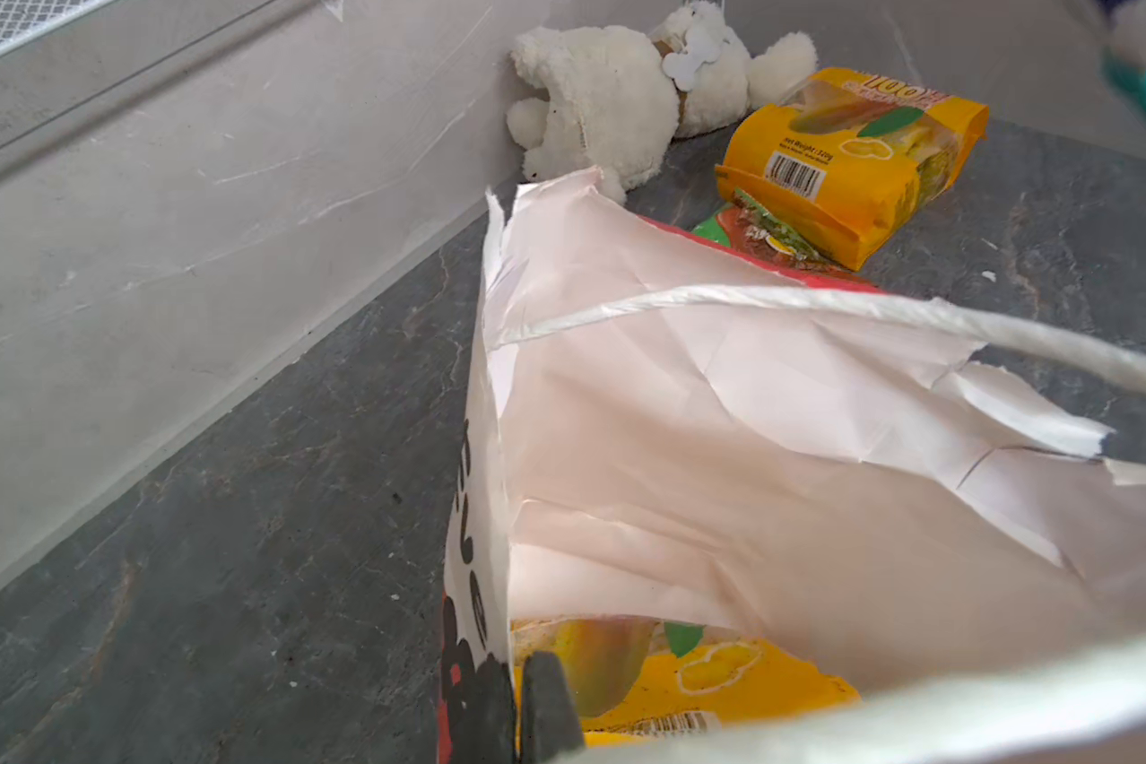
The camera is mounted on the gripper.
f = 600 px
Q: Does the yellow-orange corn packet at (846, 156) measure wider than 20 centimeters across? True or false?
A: False.
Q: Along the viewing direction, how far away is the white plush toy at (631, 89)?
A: Roughly 51.8 centimeters.
